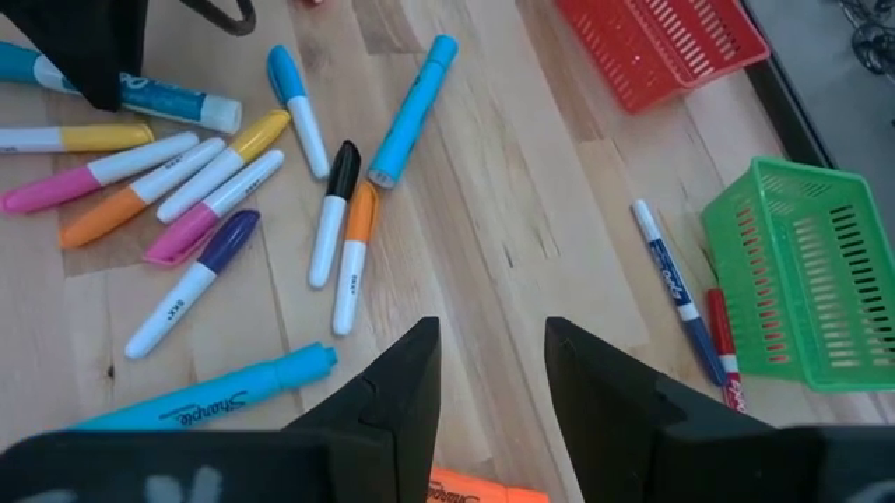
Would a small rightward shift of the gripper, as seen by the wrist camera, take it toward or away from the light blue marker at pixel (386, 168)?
away from
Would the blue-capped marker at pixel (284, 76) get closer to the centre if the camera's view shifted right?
no
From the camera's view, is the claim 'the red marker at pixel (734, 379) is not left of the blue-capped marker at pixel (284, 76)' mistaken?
no
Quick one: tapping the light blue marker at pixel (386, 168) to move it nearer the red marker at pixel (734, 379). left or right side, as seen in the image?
left
